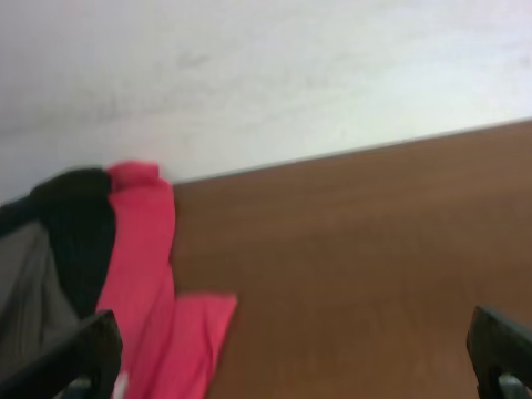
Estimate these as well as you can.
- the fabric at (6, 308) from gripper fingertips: 15.4 in.
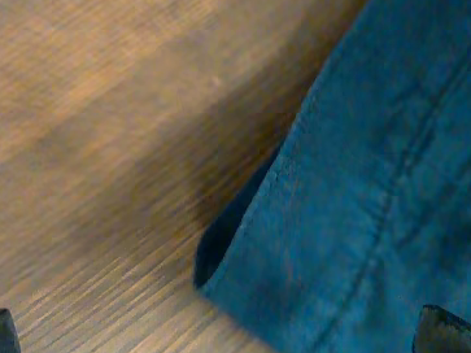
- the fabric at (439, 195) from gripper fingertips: 4.3 in.
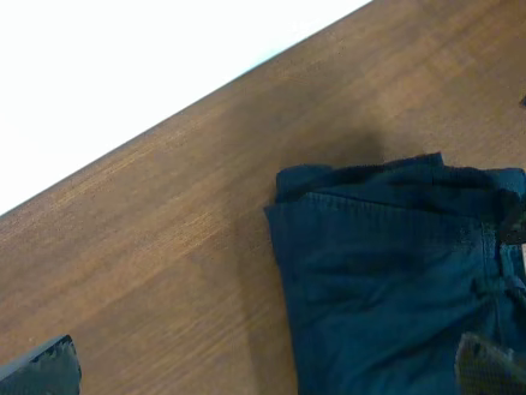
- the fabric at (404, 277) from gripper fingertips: 10.3 in.
